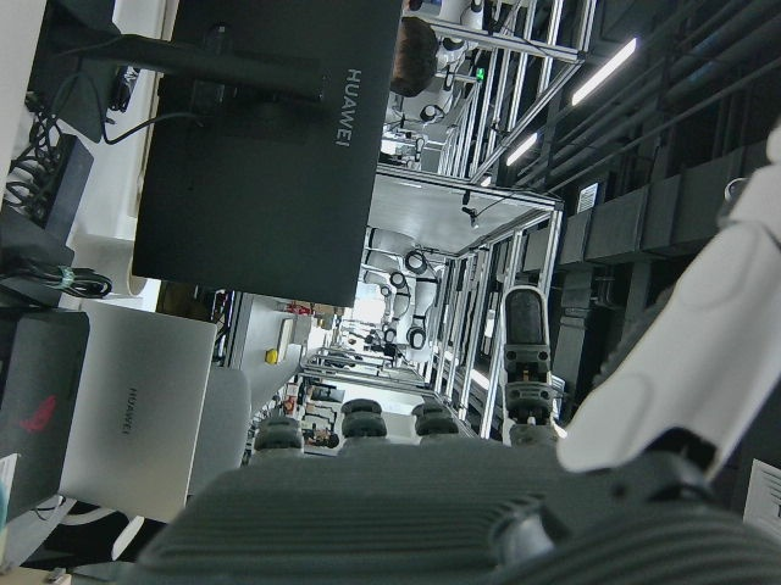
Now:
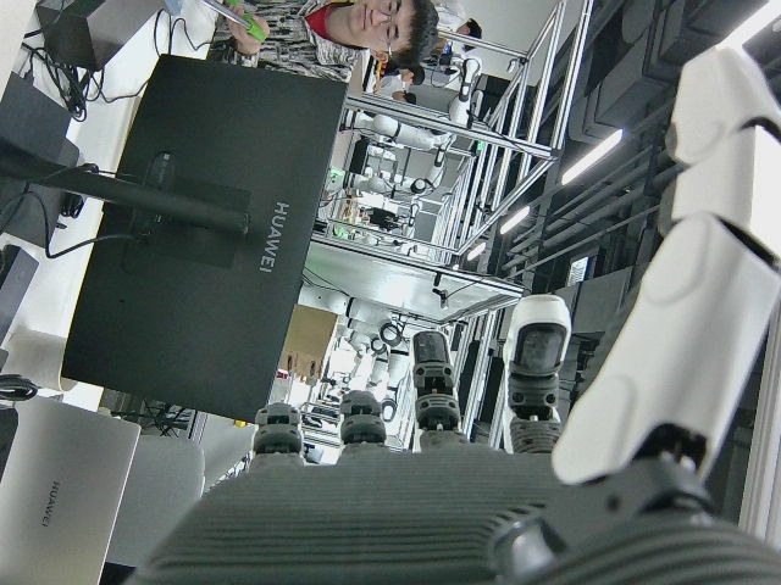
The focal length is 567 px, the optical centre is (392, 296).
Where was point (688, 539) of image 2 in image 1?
on the gripper
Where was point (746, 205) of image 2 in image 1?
out of view
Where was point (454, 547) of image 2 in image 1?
moved
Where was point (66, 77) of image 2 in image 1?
out of view
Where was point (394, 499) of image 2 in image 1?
moved
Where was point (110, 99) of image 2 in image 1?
out of view
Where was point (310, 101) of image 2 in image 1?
out of view
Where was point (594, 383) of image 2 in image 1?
on the gripper
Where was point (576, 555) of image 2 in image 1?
on the gripper
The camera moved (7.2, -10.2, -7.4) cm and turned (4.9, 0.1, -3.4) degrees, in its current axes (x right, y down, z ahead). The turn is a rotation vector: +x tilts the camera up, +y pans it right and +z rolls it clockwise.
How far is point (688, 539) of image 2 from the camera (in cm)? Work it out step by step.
In image 1: it moves with the camera, so can't triangulate
Estimated depth: about 7.9 cm
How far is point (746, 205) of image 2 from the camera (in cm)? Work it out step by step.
In image 1: out of view, so can't triangulate
Estimated depth: about 9.4 cm
